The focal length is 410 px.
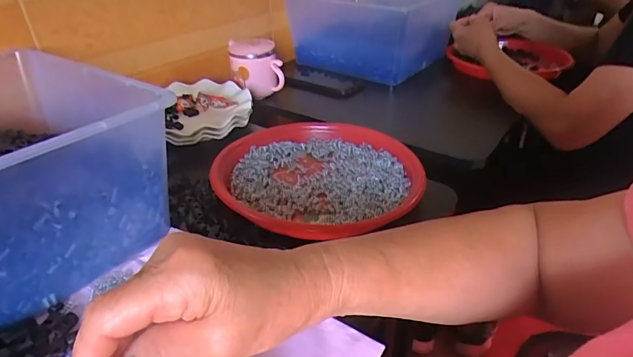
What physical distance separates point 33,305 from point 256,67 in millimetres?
474

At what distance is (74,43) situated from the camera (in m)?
0.54

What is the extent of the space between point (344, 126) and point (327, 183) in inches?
4.73

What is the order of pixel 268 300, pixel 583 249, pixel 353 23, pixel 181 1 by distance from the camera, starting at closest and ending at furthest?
pixel 268 300 < pixel 583 249 < pixel 181 1 < pixel 353 23

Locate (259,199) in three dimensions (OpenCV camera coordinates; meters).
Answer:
(-0.062, 0.023, 0.445)

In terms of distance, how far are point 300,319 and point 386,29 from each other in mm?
589

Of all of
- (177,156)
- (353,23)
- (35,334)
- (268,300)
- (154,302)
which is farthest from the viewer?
(353,23)

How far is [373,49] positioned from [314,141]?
28.5cm

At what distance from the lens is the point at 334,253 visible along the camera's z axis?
25.4 centimetres

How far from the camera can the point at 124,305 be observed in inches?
7.35

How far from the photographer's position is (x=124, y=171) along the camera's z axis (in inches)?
13.45

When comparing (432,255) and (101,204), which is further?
(101,204)

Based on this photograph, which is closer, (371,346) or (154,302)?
(154,302)

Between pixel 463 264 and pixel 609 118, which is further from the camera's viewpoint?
pixel 609 118

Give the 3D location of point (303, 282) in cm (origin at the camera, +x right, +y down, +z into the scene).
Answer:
(-0.7, 5.8, 22.8)

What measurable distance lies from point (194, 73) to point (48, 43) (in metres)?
0.24

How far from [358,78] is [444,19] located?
0.688 ft

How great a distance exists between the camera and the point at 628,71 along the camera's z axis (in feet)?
1.82

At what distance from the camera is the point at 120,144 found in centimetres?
32.4

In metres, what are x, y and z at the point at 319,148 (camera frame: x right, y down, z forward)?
(0.005, -0.041, 0.559)

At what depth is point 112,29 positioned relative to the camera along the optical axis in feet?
1.93

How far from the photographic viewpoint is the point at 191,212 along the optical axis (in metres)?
0.45

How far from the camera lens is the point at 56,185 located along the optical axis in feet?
1.01
